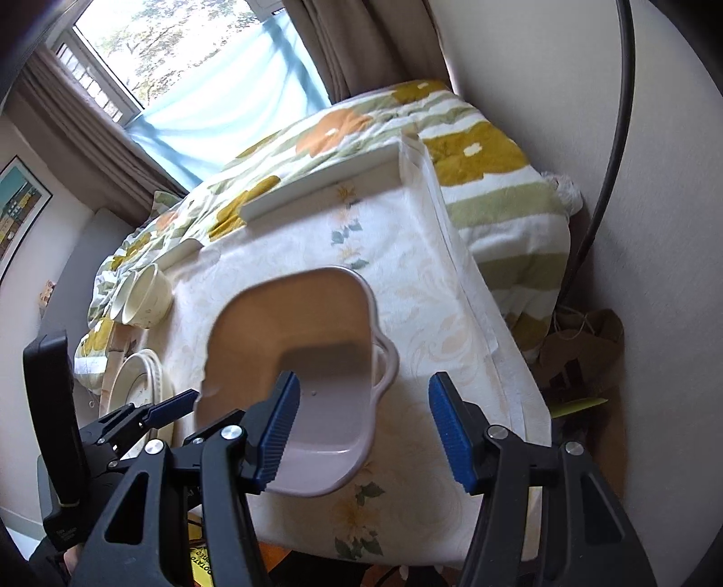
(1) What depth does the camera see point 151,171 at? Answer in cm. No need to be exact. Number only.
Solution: 124
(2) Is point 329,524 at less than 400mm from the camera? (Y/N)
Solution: Y.
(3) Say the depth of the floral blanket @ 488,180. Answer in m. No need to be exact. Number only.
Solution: 0.50
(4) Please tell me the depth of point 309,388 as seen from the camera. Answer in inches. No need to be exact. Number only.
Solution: 9
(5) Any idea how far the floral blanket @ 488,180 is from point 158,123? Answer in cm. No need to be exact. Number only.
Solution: 176
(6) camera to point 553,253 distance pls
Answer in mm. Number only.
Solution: 438
